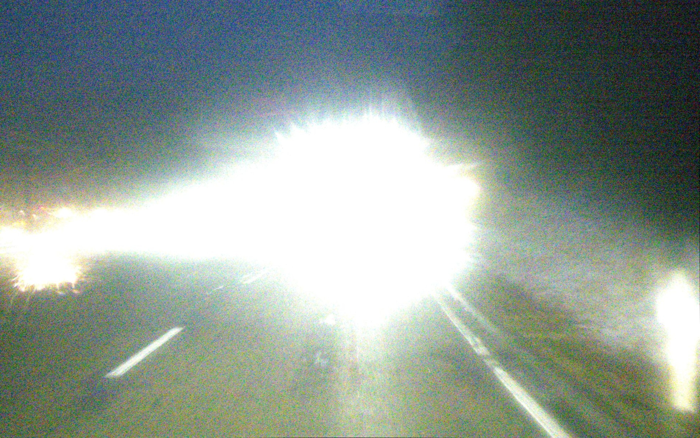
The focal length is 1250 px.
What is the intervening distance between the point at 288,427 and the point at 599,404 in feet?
7.50

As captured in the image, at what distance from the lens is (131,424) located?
8461 mm

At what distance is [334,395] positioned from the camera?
9.68 metres

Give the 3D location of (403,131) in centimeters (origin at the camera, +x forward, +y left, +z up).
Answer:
(6221, -277, 411)

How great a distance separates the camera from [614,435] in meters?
7.86

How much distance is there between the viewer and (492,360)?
12199 millimetres

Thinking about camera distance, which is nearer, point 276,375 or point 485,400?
point 485,400

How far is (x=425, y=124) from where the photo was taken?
6203cm

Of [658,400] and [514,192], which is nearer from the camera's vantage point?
[658,400]

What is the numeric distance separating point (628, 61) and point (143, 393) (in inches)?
792

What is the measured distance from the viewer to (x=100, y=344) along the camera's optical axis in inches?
509

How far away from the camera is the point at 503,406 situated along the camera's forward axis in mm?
9282

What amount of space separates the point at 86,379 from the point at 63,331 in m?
3.75

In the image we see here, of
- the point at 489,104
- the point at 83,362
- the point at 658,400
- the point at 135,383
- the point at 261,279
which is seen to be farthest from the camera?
the point at 489,104

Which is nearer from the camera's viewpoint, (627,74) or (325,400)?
(325,400)

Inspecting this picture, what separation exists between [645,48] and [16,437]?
22839mm

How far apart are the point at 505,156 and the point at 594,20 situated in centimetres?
3420

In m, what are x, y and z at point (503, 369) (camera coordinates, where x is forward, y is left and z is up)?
(11.63, -1.45, -1.43)

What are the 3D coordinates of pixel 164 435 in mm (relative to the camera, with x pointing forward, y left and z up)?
(8084, 1184, -1417)

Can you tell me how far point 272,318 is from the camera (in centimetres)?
1587

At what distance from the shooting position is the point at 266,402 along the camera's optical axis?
935 centimetres

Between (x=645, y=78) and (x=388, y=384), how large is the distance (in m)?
19.3

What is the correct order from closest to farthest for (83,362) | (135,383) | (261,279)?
(135,383), (83,362), (261,279)
